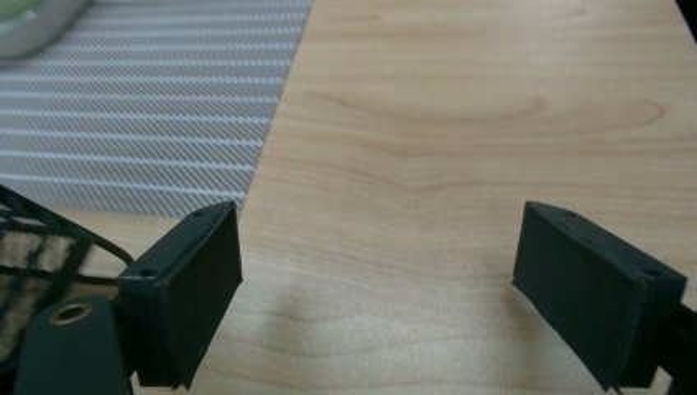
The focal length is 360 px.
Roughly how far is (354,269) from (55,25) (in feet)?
0.77

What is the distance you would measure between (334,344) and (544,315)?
5.9 centimetres

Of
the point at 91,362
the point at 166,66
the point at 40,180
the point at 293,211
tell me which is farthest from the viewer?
the point at 166,66

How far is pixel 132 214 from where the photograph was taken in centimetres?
14.2

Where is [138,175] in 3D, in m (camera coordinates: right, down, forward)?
(-0.089, -0.009, 0.151)

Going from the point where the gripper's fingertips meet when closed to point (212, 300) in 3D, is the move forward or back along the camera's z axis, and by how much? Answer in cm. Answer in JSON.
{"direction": "back", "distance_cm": 3.4}

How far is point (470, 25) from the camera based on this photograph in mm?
174

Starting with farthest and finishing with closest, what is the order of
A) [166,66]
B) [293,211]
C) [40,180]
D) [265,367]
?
[166,66], [40,180], [293,211], [265,367]

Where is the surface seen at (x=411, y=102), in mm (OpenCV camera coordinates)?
(27, -40, 153)

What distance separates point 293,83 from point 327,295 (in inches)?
4.02

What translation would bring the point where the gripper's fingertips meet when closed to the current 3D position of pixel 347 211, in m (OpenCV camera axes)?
(-0.009, -0.001, 0.018)

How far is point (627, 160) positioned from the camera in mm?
127

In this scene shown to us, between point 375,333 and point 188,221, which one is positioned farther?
point 375,333

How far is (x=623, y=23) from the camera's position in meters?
0.16

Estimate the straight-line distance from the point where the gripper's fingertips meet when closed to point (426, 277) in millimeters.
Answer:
25

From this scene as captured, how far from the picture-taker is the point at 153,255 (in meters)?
0.07

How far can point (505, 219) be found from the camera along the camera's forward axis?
4.77 inches

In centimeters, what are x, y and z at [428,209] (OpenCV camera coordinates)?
(2.8, 0.4, 12.7)

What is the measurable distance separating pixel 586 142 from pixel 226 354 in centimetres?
14.6

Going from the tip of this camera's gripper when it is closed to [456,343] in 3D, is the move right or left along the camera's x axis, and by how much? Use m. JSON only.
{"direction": "right", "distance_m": 0.023}

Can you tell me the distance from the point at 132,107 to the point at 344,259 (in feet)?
0.44

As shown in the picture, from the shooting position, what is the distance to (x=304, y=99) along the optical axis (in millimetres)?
161

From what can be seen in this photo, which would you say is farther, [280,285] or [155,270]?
[280,285]

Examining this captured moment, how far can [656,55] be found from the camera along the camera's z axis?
150mm

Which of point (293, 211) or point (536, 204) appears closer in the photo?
point (536, 204)

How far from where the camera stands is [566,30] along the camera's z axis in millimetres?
164
